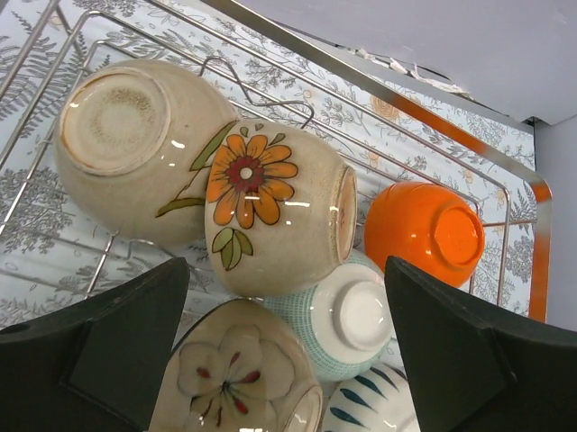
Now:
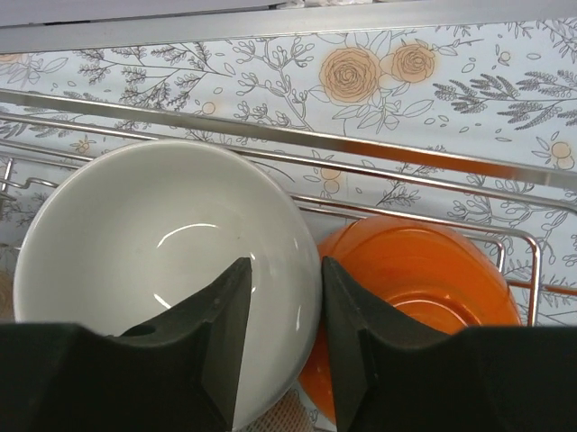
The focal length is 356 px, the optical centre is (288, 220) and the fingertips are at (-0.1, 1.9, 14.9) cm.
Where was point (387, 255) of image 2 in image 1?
[422, 196]
